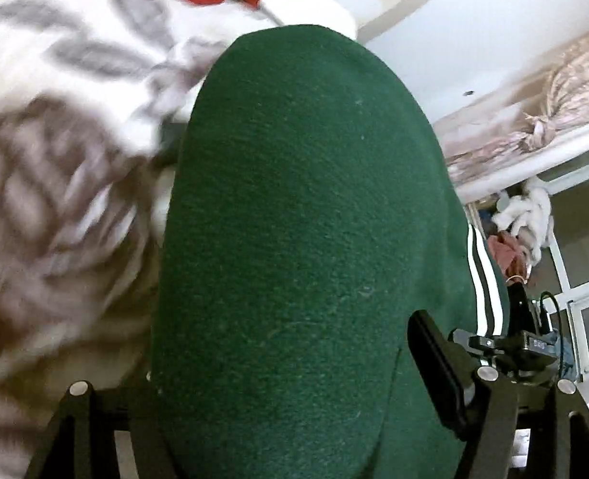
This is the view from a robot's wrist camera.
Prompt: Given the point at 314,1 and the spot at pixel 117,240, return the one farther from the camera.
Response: The point at 314,1.

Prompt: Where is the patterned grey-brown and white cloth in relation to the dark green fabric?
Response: To its left, behind it

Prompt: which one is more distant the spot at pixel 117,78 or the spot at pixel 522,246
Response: The spot at pixel 522,246.

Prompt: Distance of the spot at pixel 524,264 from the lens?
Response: Approximately 1204mm.

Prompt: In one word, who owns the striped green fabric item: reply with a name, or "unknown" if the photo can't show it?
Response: Unknown

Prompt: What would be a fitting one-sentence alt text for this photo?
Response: A gripper's camera looks closely at dark green fabric with white stripes, with a patterned cloth behind it.

